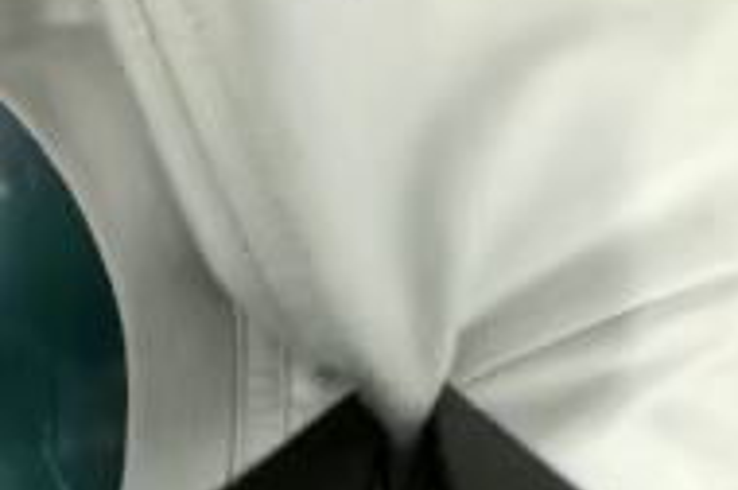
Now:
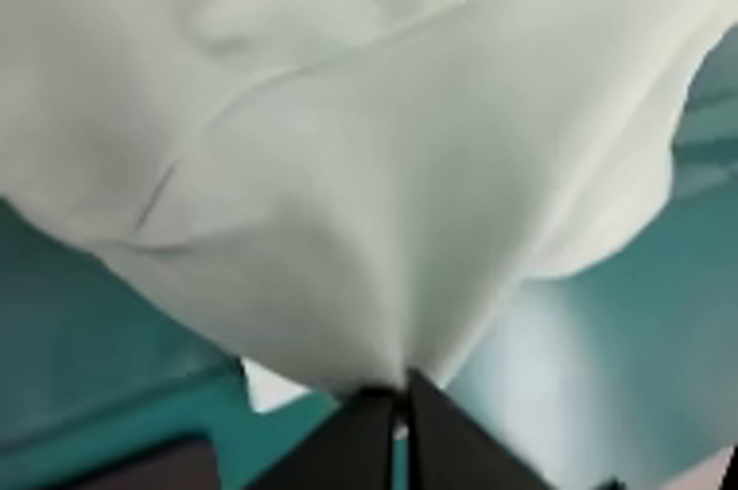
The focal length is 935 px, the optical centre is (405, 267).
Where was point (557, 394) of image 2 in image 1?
out of view
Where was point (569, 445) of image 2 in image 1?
out of view
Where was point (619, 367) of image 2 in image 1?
out of view
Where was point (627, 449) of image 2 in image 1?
out of view
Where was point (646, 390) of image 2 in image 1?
out of view
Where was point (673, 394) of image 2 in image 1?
out of view
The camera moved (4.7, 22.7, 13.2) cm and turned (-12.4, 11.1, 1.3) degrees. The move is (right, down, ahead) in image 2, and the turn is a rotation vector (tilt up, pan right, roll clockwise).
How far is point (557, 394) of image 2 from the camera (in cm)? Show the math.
Same point in image 1: out of view, so can't triangulate
Estimated depth ≈ 39.0 cm
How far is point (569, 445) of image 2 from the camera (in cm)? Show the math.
Same point in image 1: out of view, so can't triangulate
Estimated depth ≈ 40.8 cm
